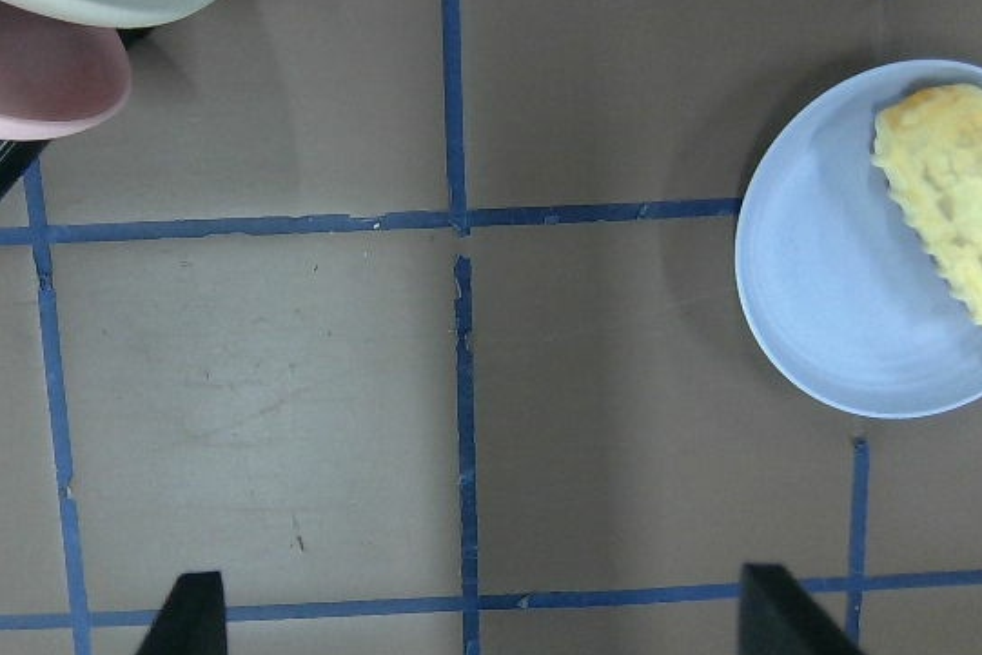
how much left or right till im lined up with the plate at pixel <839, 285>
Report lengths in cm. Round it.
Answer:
Maybe 24 cm right.
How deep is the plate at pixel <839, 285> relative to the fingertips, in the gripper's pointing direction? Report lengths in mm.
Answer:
336 mm ahead.
